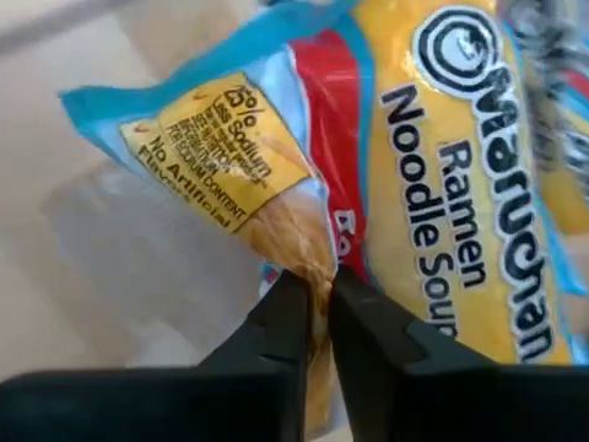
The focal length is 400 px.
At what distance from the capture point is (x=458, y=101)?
99 millimetres

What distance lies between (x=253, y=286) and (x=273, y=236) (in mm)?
105

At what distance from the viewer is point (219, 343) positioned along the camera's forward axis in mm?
190

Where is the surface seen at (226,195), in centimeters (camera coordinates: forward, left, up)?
(9.5, 1.6, 0.6)

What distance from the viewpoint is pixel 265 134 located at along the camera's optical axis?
0.094 meters

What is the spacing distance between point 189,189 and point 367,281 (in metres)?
0.051

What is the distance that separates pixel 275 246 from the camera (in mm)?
95

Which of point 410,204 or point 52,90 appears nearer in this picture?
point 410,204

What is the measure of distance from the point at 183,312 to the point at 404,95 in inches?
5.38

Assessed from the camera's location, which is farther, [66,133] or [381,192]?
[66,133]

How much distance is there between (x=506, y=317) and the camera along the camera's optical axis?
106 mm

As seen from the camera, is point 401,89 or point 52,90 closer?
point 401,89

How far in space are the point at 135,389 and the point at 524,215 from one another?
0.103 m

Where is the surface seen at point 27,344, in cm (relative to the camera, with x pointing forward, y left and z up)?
(16.2, 11.1, -5.1)

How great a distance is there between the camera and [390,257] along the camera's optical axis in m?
0.104

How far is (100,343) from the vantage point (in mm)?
171

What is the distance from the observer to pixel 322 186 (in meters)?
0.096
